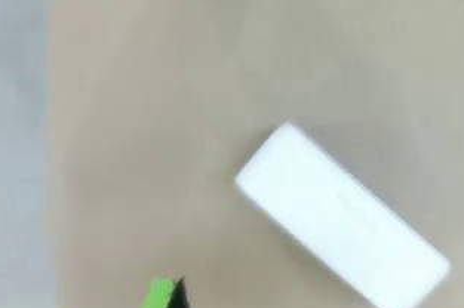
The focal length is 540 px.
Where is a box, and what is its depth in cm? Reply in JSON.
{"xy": [340, 221], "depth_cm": 30.6}
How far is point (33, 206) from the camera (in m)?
1.218
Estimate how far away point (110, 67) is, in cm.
38.6
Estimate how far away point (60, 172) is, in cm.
38.0
